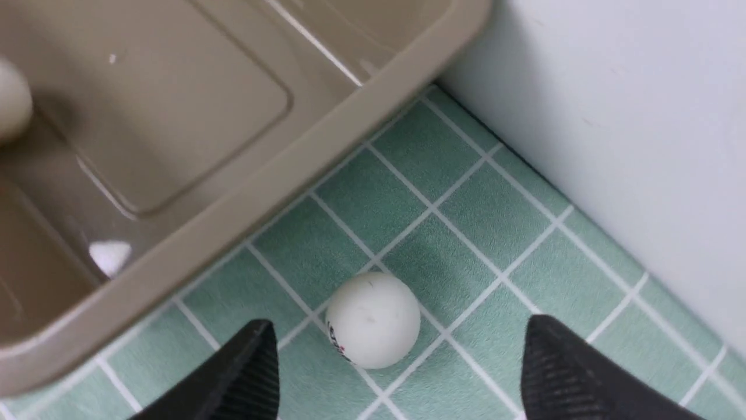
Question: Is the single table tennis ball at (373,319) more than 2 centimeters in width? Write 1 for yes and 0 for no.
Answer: 1

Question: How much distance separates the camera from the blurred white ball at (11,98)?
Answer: 24.4 centimeters.

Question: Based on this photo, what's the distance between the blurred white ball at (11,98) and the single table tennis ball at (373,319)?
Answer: 19.6 centimeters.

